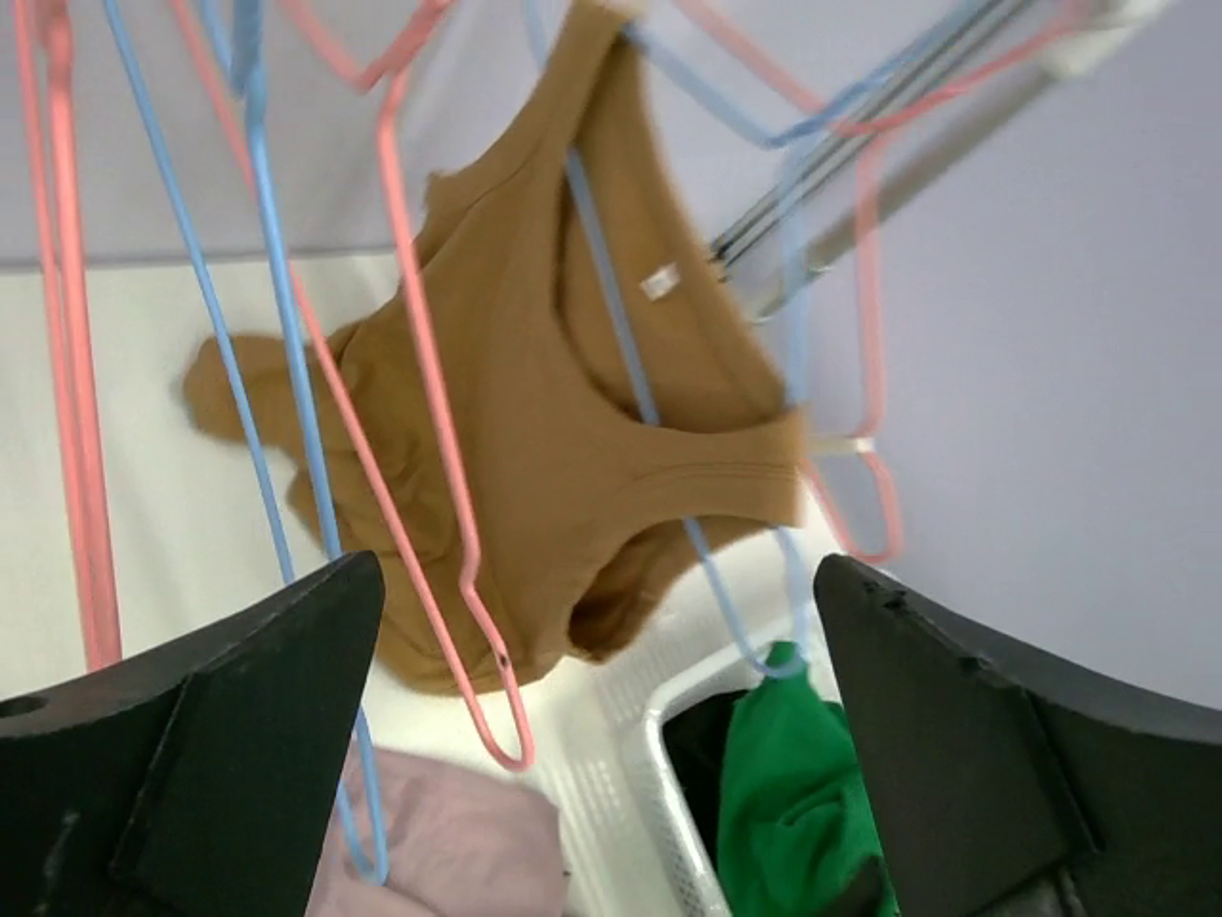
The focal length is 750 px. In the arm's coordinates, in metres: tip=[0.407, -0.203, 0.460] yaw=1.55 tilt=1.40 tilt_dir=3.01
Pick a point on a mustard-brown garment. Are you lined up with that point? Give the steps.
Mustard-brown garment: pixel (583, 491)
Going straight down, the gripper lands at: (249, 772)
Offset right in the picture ≈ 0.112 m
Offset up in the picture ≈ 0.136 m
Picture right, in the arm's axes = (cos(yaw), sin(yaw)) = (cos(1.55), sin(1.55)) = (0.021, 1.000)
Picture up, in the arm's axes = (-sin(yaw), cos(yaw)) = (-1.000, 0.021)
Move = offset right * picture right + offset up * picture up = 0.112 * (0.021, 1.000) + 0.136 * (-1.000, 0.021) = (-0.134, 0.115) m
Target = tip + move = (0.407, -0.203) + (-0.134, 0.115) = (0.273, -0.088) m
Distance to move = sqrt((-0.134)^2 + 0.115^2) = 0.177 m
Lined up (within 0.02 m)? 0.177 >= 0.02, so no
